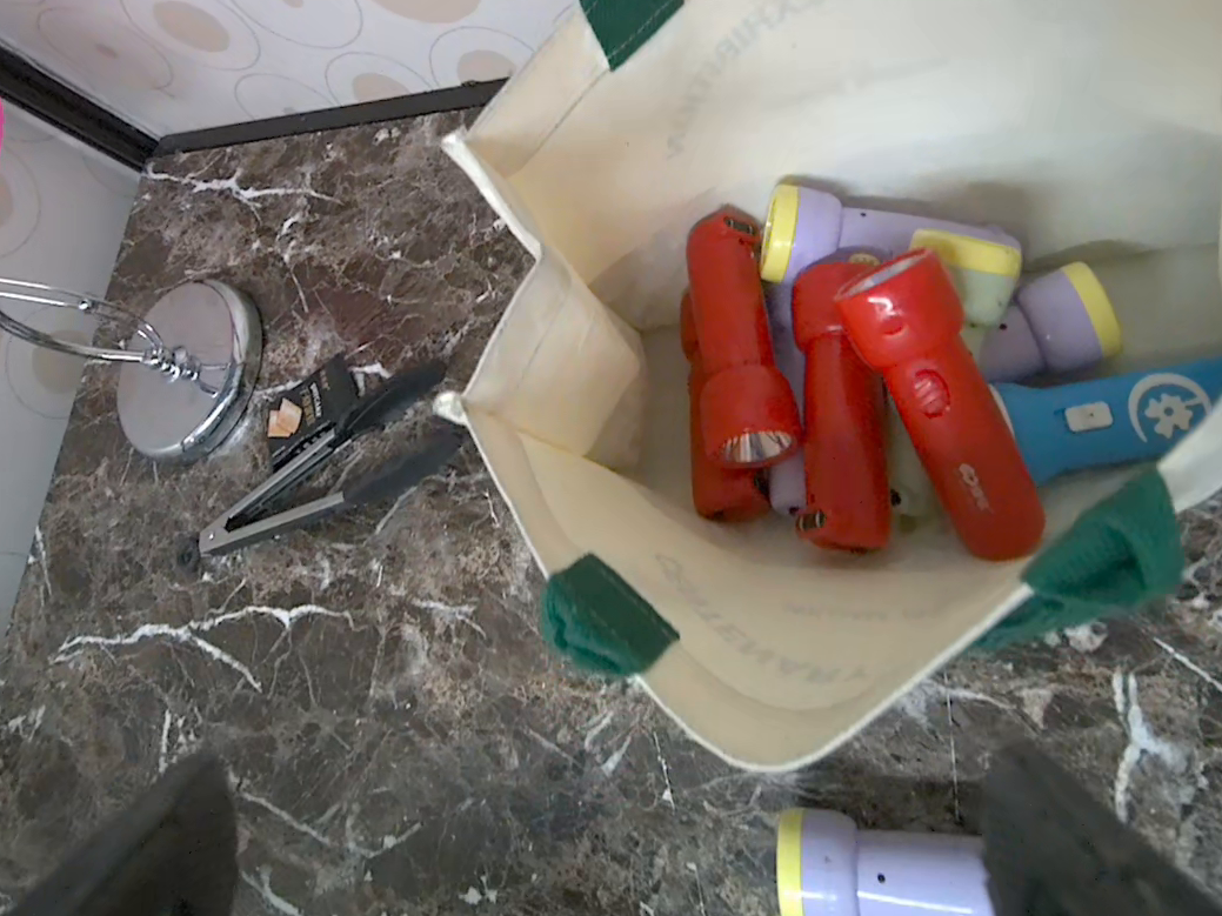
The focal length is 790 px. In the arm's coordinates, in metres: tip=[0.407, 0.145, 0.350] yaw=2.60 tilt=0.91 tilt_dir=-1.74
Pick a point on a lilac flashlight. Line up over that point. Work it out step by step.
Lilac flashlight: at (888, 881)
Going straight down, the gripper lands at: (837, 725)
Gap right in the image ≈ -0.010 m, after correcting for the viewing angle (in raw pixels, the point is right of the landing spot)
Gap up in the image ≈ -0.063 m
Image right, in the arm's axes = (cos(yaw), sin(yaw)) = (cos(2.60), sin(2.60)) = (-0.857, 0.516)
Image up, in the arm's axes = (-sin(yaw), cos(yaw)) = (-0.516, -0.857)
Move = gap right × image right + gap up × image up = -0.010 × (-0.857, 0.516) + (-0.063) × (-0.516, -0.857) = (0.041, 0.049) m
Target = tip + move = (0.407, 0.145) + (0.041, 0.049) = (0.448, 0.194) m
Length of the move = √(0.041² + 0.049²) = 0.064 m
Lined up before the move (within 0.02 m)? 0.064 ≥ 0.02, so no
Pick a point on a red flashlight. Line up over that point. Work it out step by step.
Red flashlight: at (747, 410)
Going straight down, the gripper lands at: (837, 725)
Gap right in the image ≈ -0.045 m
Gap up in the image ≈ 0.117 m
Image right, in the arm's axes = (cos(yaw), sin(yaw)) = (cos(2.60), sin(2.60)) = (-0.857, 0.516)
Image up, in the arm's axes = (-sin(yaw), cos(yaw)) = (-0.516, -0.857)
Move = gap right × image right + gap up × image up = -0.045 × (-0.857, 0.516) + 0.117 × (-0.516, -0.857) = (-0.022, -0.123) m
Target = tip + move = (0.407, 0.145) + (-0.022, -0.123) = (0.385, 0.022) m
Length of the move = √((-0.022)² + (-0.123)²) = 0.125 m
Lined up before the move (within 0.02 m)? 0.125 ≥ 0.02, so no
